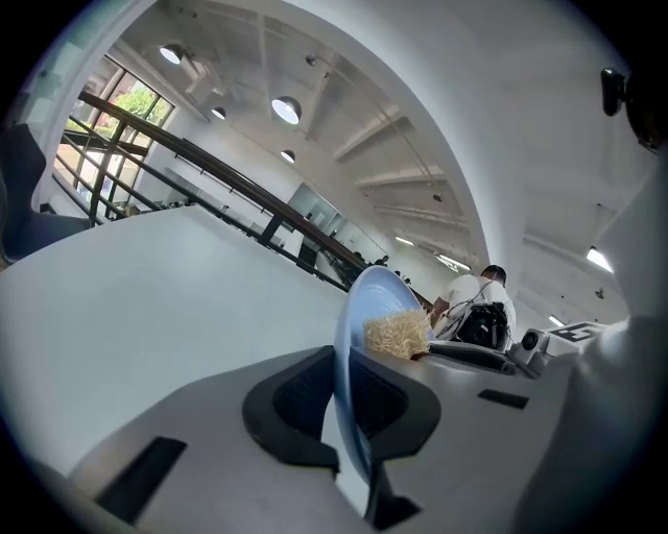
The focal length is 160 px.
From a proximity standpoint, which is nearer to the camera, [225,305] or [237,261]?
[225,305]

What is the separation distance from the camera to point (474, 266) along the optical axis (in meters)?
4.256

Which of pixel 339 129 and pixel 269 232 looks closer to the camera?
pixel 269 232

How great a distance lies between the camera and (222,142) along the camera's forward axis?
4.153 meters

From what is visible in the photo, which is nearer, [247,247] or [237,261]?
[237,261]

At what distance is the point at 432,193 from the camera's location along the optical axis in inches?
144.36

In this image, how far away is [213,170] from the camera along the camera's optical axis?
65.4 cm

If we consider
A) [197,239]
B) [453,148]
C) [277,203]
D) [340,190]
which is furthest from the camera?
[340,190]

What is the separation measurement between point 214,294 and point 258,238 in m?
0.610

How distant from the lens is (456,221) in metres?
3.800

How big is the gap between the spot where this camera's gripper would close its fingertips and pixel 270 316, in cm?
35.3

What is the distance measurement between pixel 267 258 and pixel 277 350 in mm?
495

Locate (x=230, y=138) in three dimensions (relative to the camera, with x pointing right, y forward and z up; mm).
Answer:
(-3858, 4186, 4922)

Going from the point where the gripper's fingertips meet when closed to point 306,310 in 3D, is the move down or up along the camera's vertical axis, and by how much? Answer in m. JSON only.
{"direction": "down", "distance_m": 0.092}

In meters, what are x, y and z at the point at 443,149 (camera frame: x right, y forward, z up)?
(0.953, 1.021, 1.065)

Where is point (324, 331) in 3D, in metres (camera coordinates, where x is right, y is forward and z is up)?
(-0.035, 0.516, -0.206)

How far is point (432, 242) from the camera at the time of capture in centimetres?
573.3

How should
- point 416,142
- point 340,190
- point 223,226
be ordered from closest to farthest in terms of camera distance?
1. point 223,226
2. point 416,142
3. point 340,190

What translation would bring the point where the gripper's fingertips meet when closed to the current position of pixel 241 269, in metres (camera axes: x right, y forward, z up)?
(-0.319, 0.376, 0.057)

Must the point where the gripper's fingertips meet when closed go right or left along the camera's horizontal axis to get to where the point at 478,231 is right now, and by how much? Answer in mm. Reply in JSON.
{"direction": "right", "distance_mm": 1828}

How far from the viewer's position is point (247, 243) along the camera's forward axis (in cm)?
68.4

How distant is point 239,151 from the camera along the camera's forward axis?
4.601 meters

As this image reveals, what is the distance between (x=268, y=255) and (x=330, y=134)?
567.5 centimetres

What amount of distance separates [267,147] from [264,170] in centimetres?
90.1

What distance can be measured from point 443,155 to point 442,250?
540.1cm

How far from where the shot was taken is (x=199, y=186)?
441.2 centimetres

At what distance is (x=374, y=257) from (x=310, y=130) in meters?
5.752
